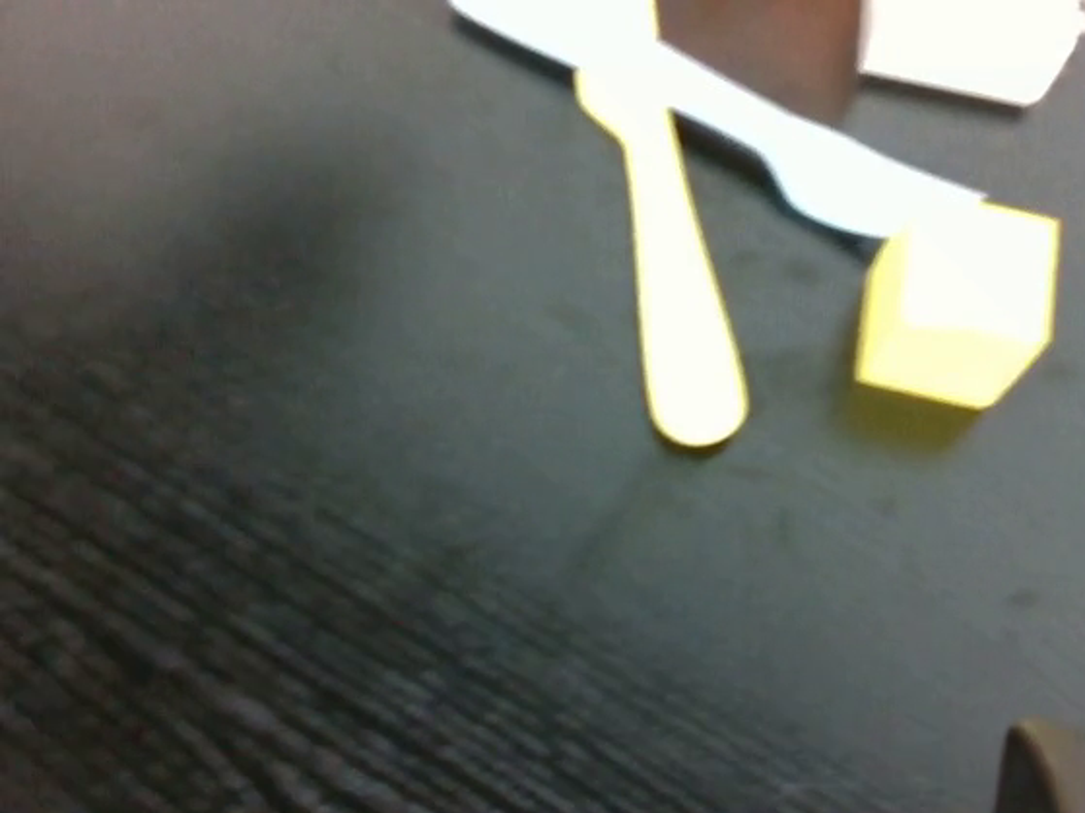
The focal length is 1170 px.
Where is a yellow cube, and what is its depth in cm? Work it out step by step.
Location: (959, 301)
Edges: (946, 403), (974, 207)
Size in pixels = √((974 − 946)² + (403 − 207)²) = 198 px
Actual size ≈ 5.1 cm
Depth = focal length × actual size ÷ size in pixels = 1170 × 5.1 ÷ 198 = 30.1 cm
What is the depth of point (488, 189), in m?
0.323
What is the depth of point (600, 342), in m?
0.310
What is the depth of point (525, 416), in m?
0.299
